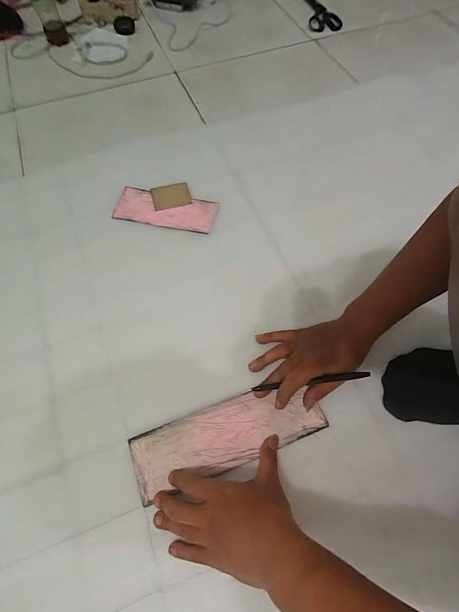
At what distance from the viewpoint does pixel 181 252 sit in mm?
506

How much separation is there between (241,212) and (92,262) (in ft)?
0.905

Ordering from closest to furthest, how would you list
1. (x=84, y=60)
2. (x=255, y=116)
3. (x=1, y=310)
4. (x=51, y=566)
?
1. (x=51, y=566)
2. (x=1, y=310)
3. (x=255, y=116)
4. (x=84, y=60)

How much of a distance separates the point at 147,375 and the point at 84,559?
8.33 inches

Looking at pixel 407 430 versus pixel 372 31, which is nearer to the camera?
pixel 407 430

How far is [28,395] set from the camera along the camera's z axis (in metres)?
0.412

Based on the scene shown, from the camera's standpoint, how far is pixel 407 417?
15.46 inches

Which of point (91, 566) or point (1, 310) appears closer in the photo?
point (91, 566)

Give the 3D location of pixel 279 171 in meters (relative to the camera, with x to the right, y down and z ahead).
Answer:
(0.101, -0.271, 0.600)

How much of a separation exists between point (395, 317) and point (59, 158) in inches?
26.76

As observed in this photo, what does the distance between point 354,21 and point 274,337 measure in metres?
0.995

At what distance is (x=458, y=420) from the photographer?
0.378m

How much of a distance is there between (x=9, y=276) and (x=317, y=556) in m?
0.554

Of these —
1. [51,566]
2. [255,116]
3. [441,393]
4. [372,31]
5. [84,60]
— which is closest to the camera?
[51,566]

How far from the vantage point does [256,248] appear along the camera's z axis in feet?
1.693

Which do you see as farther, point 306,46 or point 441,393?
point 306,46

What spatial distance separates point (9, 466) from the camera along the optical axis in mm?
374

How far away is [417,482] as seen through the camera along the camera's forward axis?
1.192 feet

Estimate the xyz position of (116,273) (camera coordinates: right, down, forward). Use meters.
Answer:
(-0.188, -0.054, 0.496)

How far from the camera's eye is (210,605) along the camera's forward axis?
0.319 m

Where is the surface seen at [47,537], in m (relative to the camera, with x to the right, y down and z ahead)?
(-0.210, 0.268, 0.344)

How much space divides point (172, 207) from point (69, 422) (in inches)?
15.15

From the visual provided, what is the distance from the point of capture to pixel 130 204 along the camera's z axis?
1.792 ft
